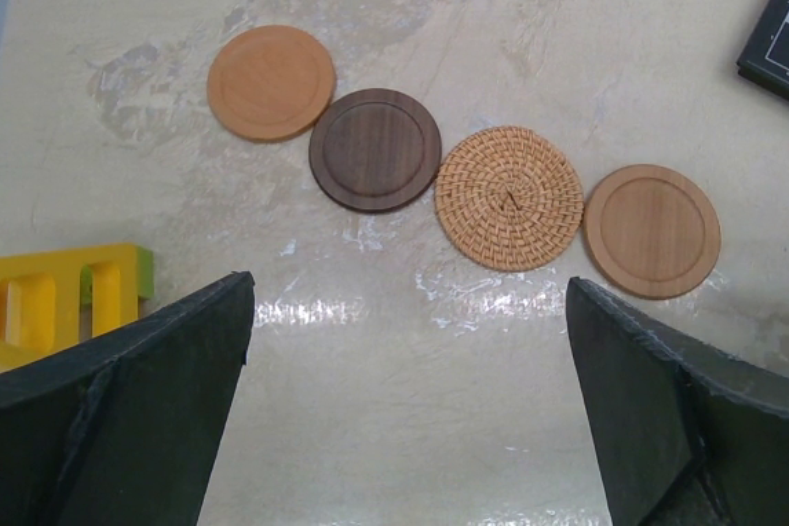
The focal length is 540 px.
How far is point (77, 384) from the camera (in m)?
0.075
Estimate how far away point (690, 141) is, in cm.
37.4
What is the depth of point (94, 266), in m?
0.293
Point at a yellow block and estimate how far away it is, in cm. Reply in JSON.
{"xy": [36, 288], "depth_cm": 24.6}
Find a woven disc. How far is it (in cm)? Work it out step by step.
Position in the image: (507, 189)
Endpoints: (456, 148), (561, 253)
Size in the image = √((561 - 456)² + (253 - 148)²) = 148 px
True size ≈ 9.8 cm
Depth = focal length × true size / size in the image = 540 × 9.8 / 148 = 35.8 cm
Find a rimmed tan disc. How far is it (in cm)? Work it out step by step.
Position in the image: (271, 75)
Endpoints: (208, 83), (333, 83)
Size in the image = 333 - 208 = 125 px
True size ≈ 8.9 cm
Depth = focal length × true size / size in the image = 540 × 8.9 / 125 = 38.4 cm
